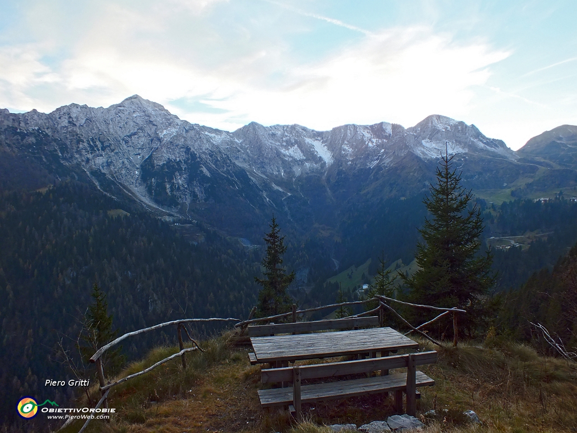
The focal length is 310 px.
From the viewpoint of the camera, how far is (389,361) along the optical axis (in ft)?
20.6

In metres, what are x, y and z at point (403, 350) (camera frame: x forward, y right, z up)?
(11.36, 4.14, -4.84)

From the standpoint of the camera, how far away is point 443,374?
885 centimetres

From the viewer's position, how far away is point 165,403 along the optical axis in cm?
723

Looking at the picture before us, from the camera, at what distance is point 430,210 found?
16.2 meters

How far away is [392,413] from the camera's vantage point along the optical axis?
6520 mm

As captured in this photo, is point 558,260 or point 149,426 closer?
point 149,426

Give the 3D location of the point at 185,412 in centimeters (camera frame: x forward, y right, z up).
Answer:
(690, -226, -430)

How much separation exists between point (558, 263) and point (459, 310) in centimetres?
8704

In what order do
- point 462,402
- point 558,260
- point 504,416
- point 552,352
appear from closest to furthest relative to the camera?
1. point 504,416
2. point 462,402
3. point 552,352
4. point 558,260

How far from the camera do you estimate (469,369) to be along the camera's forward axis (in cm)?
884

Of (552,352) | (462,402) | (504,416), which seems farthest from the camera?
(552,352)

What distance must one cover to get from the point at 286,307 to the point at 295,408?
17.7m

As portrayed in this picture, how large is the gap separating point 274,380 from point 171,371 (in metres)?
4.45

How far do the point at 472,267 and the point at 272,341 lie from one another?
11.2 metres

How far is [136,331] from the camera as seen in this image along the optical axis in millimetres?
8102

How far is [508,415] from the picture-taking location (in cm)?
606

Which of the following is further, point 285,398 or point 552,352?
point 552,352

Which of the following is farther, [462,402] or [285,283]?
[285,283]

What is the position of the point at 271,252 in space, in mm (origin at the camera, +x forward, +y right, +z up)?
(24297, -1305, -2768)

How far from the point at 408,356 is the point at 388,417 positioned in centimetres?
119

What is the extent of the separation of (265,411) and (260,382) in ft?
5.17

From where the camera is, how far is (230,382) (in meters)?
8.58
